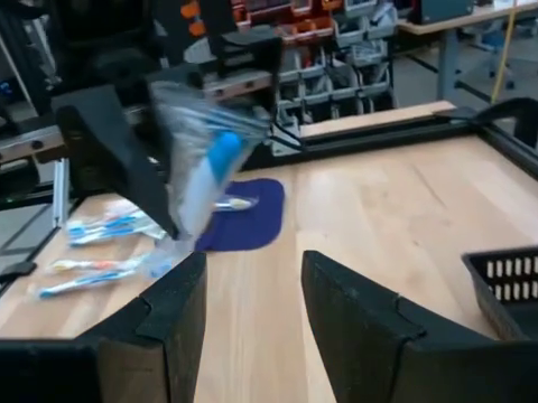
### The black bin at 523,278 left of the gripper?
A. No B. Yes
A

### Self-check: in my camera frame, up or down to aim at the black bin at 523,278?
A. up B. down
B

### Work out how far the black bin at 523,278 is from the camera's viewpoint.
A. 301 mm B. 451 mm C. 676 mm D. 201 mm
A

